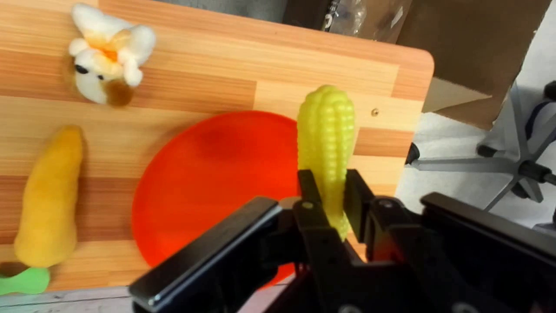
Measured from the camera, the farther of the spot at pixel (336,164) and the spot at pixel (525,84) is the spot at pixel (525,84).
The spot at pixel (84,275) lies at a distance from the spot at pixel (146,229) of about 7.4 centimetres.
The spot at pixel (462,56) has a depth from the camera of 68.7 centimetres.
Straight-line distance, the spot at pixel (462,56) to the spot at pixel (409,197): 54.3 centimetres.
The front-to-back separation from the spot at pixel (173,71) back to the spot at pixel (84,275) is 4.3 centimetres.
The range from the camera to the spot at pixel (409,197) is 109.5 centimetres.
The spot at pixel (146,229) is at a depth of 27.9 centimetres.
